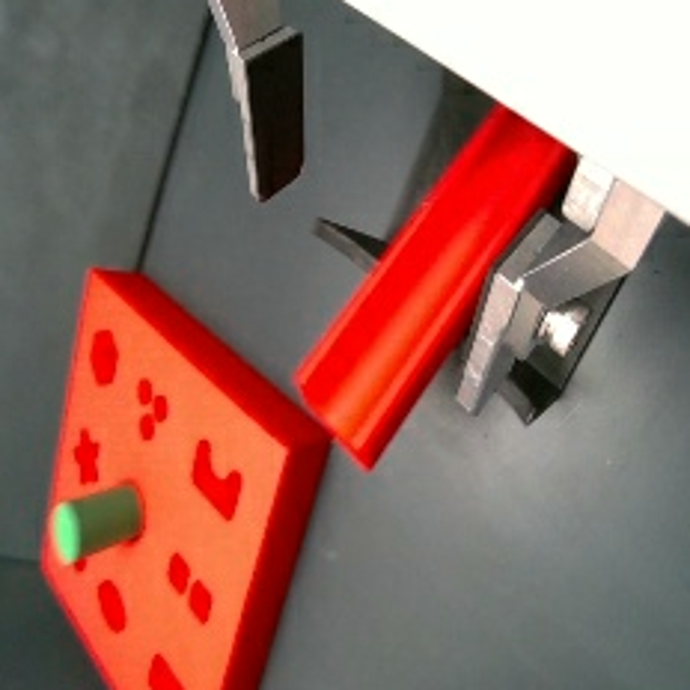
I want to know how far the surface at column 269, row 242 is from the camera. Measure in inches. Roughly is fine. 13 inches
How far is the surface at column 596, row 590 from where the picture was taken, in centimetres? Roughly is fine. 23 centimetres
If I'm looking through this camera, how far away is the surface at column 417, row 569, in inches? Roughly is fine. 11 inches
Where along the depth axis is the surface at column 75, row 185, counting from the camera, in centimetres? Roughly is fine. 38 centimetres
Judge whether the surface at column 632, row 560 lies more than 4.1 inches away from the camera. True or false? True
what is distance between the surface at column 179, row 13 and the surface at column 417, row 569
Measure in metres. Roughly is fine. 0.35 metres
